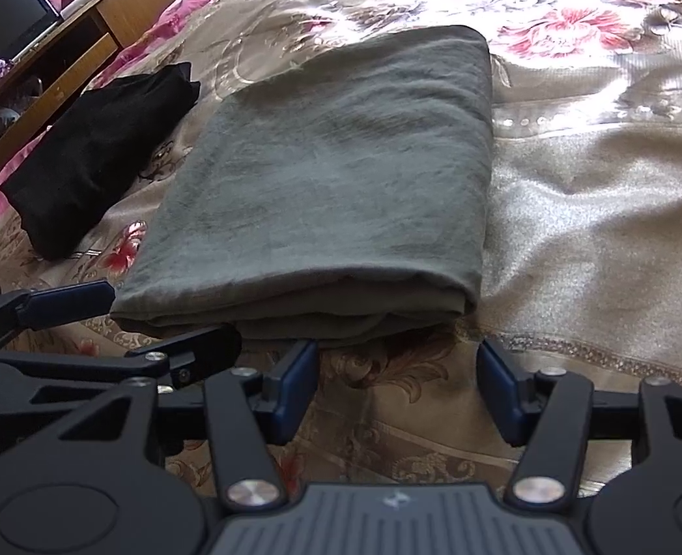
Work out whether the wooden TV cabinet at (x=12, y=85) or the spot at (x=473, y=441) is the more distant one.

the wooden TV cabinet at (x=12, y=85)

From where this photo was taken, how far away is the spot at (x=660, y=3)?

That's 27.3 cm.

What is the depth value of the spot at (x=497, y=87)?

Close to 28.1 cm.

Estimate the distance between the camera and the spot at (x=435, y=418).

16.2 cm from the camera.

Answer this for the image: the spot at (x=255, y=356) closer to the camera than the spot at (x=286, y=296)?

no

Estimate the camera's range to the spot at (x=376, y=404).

I'd say 17.6 cm.

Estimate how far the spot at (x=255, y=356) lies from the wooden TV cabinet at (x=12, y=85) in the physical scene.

It's about 148.6 cm.

